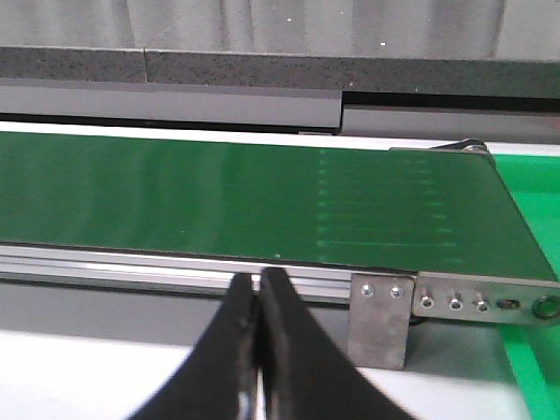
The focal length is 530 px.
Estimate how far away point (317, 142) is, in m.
0.603
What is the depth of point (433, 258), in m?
0.300
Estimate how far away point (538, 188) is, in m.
0.484
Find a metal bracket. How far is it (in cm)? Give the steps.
Pixel: (380, 297)
Edges: (349, 319), (408, 323)
Apparent span = sqrt((408 - 349)^2 + (323 - 319)^2) = 59 px
Physical span: about 3.3 cm
Depth = focal length * physical span / apparent span = 530 * 3.3 / 59 = 29.6 cm
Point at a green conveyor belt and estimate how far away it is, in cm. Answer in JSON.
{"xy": [556, 191], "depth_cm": 48.3}
